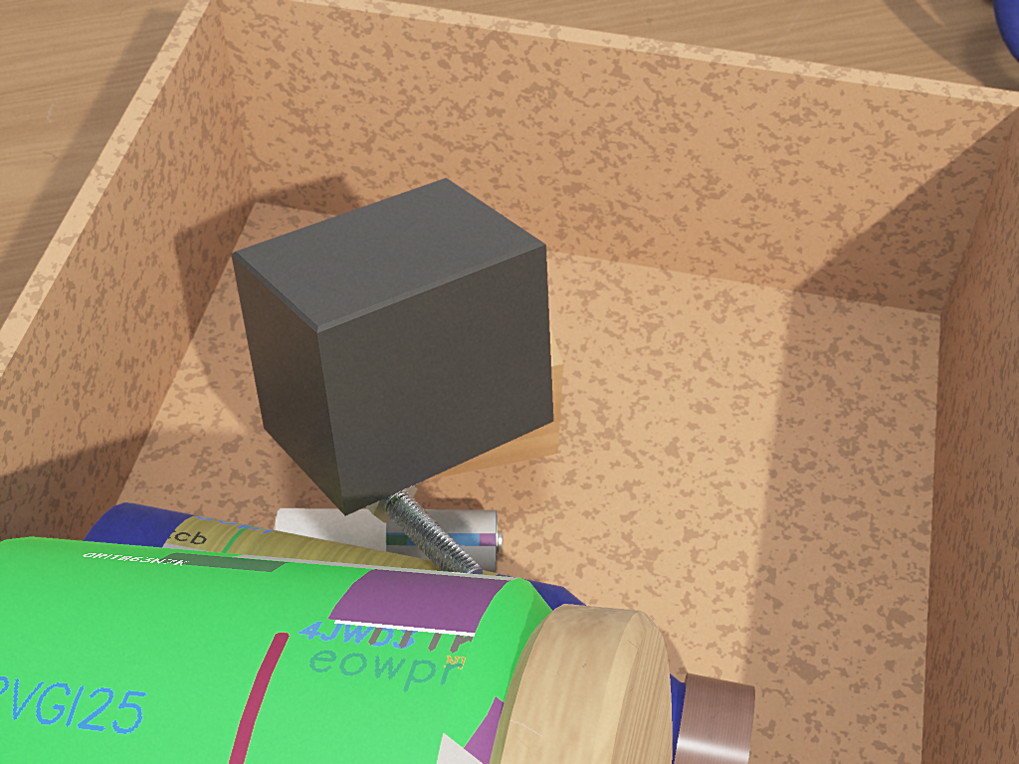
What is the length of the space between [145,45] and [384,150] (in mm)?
121

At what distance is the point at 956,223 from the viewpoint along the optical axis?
35.4cm

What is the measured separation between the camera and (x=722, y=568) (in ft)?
1.090

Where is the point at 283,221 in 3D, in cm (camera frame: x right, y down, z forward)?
(-6.3, -4.5, 40.0)

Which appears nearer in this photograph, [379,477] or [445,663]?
[445,663]

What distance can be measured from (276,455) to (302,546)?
7.5 cm

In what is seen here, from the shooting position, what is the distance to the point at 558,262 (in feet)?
1.283

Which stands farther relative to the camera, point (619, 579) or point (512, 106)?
point (512, 106)

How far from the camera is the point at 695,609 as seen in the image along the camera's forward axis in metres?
0.325

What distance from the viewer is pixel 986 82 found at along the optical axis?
446 mm

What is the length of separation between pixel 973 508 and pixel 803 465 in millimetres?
60

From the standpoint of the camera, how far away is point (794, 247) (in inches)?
14.67

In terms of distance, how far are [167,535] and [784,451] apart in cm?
15.4

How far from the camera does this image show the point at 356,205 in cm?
39.6

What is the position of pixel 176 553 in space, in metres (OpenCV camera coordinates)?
(-0.050, 0.026, 0.216)

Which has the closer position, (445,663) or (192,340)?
(445,663)

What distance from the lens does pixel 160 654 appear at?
0.622 feet
